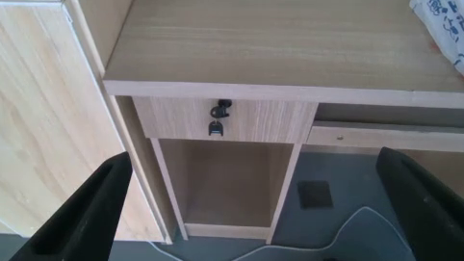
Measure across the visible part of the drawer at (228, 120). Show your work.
True size ≈ 26.9 cm
Edges: (140, 118), (312, 123)
Apparent size = √((312 − 140)² + (123 − 118)²) = 172 px
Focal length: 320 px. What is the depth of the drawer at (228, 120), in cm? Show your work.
Distance = focal length × true size ÷ apparent size = 320 × 26.9 ÷ 172 = 50.0 cm
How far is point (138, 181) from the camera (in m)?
0.64
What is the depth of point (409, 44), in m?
0.47
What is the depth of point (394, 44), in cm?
46.8
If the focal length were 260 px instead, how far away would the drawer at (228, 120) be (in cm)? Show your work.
Distance = focal length × true size ÷ apparent size = 260 × 26.9 ÷ 172 = 40.7 cm
